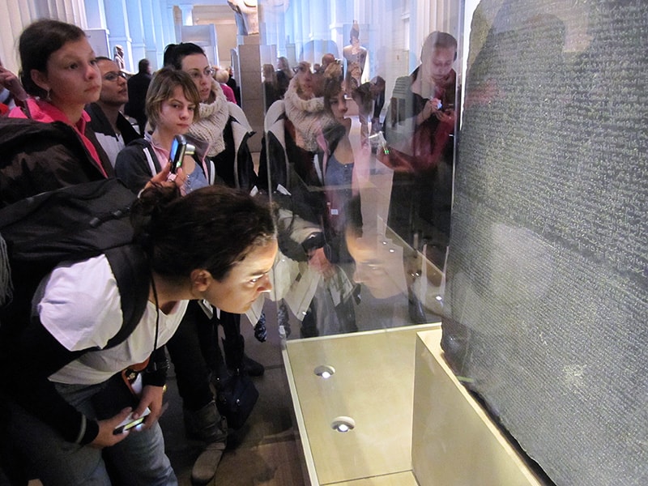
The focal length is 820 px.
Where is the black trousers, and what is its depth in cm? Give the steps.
Position in the image: (203, 352)
Endpoints: (186, 407), (215, 313)
Span in the image = √((215 − 186)² + (407 − 313)²) = 98 px
True span ≈ 42.0 cm
Depth = focal length × true span / span in the image = 820 × 42.0 / 98 = 351.4 cm
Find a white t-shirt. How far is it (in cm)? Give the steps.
Position in the image: (97, 321)
Endpoints: (45, 287), (149, 354)
Span in the image = √((149 − 45)² + (354 − 287)²) = 124 px
True span ≈ 35.1 cm
Depth = focal length × true span / span in the image = 820 × 35.1 / 124 = 232.1 cm
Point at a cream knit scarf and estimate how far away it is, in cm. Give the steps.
Position in the image: (212, 121)
Endpoints: (208, 155), (217, 83)
Span in the image = √((217 − 208)² + (155 − 83)²) = 73 px
True span ≈ 34.1 cm
Depth = focal length × true span / span in the image = 820 × 34.1 / 73 = 383.0 cm
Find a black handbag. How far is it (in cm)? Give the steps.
Position in the image: (236, 398)
Endpoints: (234, 428), (237, 372)
Span in the image = √((237 − 234)² + (428 − 372)²) = 56 px
True span ≈ 25.5 cm
Depth = focal length × true span / span in the image = 820 × 25.5 / 56 = 373.4 cm
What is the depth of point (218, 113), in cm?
382.3
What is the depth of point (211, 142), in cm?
375.8
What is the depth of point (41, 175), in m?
2.637
